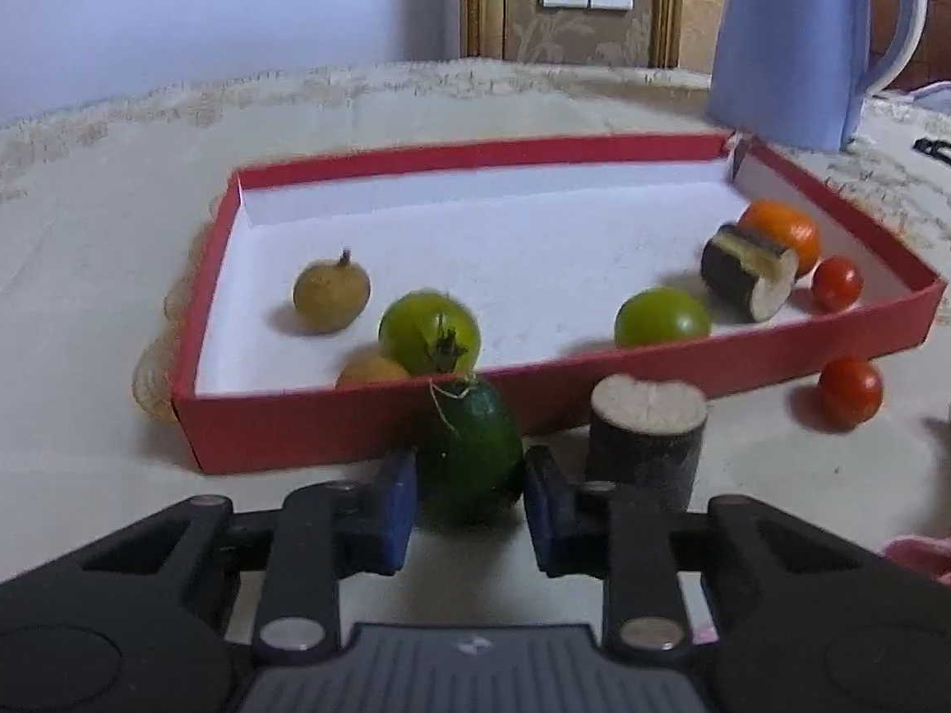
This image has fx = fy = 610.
[request] A curtain drawn across the picture starting from the right side would cover which first, the brown longan or the dark cut stub?
[reply] the dark cut stub
[request] After rotating the frame by 180°, which direction from the brown longan, right or left, would you look to find the dark cut stub?
[reply] left
[request] A rangefinder aimed at the dark cut stub accidentally measured the brown longan instead. Is the resulting reading for the dark cut stub too high or too low?
[reply] too high
[request] If this scene were split into depth-ordered layers for compositing, would the layer for the dark cut stub sit above the layer for the brown longan?
[reply] yes
